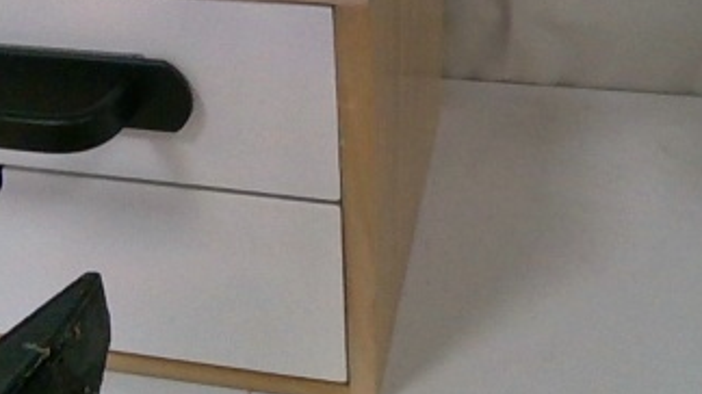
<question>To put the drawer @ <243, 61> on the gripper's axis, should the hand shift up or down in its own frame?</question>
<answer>down</answer>
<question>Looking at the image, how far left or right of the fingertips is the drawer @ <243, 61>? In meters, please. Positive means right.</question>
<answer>-0.054</answer>
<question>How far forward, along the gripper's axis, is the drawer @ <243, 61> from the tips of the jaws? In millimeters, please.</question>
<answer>187</answer>
